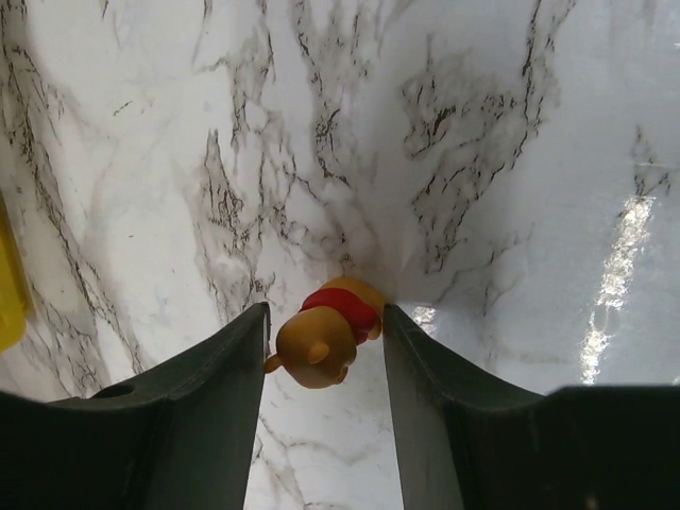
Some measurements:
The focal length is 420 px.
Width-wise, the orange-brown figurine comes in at 2.3 centimeters.
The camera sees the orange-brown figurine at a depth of 13.0 centimeters.
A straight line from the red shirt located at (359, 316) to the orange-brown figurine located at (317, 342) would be 2.0 centimeters long.
